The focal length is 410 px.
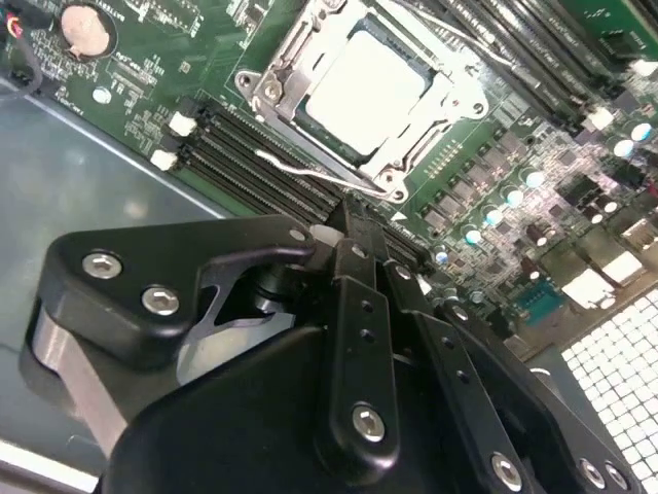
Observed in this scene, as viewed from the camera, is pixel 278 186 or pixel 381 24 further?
pixel 278 186

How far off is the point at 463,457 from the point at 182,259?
62 mm

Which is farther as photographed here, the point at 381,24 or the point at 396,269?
the point at 381,24

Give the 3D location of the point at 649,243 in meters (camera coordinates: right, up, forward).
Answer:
(0.165, 0.001, 0.207)

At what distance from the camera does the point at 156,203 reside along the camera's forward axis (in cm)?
19.4

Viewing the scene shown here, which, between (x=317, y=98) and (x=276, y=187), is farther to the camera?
(x=276, y=187)

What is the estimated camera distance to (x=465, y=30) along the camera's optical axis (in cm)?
17.3

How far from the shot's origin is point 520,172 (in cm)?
20.5

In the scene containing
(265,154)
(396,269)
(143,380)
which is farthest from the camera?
(265,154)

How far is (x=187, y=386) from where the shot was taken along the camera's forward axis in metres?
0.064

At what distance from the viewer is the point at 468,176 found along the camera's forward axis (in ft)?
0.671

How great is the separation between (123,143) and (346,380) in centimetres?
18.8

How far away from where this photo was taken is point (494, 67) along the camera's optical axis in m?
0.181

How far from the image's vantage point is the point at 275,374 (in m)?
0.072

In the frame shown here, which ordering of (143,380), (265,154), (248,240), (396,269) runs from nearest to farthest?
(143,380) → (248,240) → (396,269) → (265,154)

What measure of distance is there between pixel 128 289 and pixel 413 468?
5.6cm

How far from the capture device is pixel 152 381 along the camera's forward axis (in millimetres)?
68

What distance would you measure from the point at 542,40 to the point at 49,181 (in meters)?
0.214

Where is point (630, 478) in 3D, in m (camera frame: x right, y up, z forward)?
(0.061, -0.047, 0.081)

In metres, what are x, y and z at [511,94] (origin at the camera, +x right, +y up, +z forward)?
(0.085, 0.070, 0.187)

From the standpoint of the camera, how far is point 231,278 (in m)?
0.094

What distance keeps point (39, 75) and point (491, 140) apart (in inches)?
8.16

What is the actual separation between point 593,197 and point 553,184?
1.9 cm
